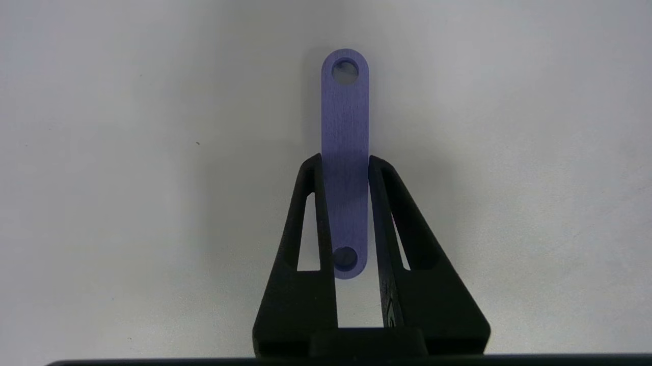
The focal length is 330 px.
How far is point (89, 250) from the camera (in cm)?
14.0
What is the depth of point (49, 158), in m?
0.138
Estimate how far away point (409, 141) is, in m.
0.131
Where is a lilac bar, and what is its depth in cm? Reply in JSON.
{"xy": [345, 97], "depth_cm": 11.5}
